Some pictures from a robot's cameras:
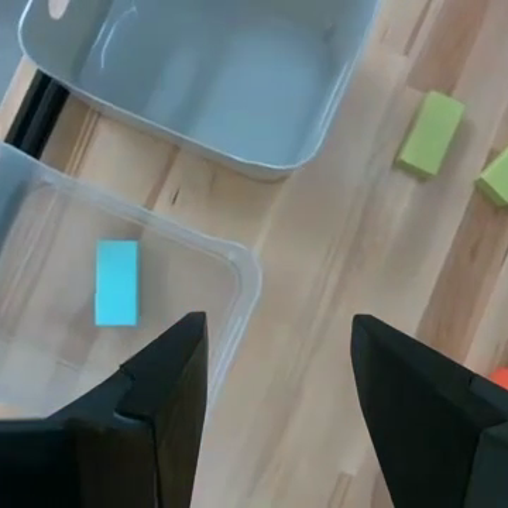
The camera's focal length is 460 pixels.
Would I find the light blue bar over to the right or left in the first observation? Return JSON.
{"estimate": "left"}
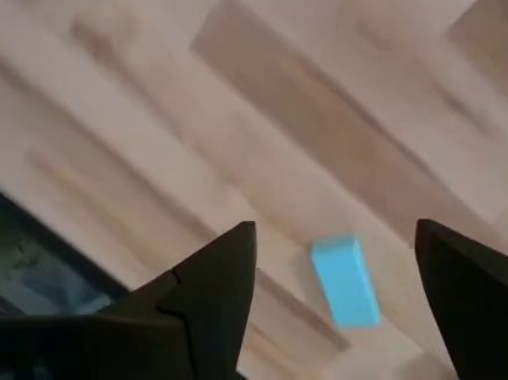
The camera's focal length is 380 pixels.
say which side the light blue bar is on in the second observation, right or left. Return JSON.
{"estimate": "right"}
